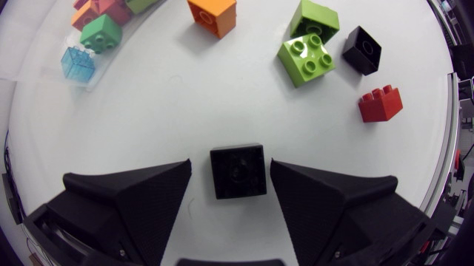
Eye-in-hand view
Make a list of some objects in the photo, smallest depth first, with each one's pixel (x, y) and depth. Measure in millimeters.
1. green toy brick: [309, 17], 91 mm
2. orange toy brick: [218, 17], 95 mm
3. black toy brick: [238, 171], 97 mm
4. green toy brick: [305, 58], 101 mm
5. black toy brick: [361, 50], 103 mm

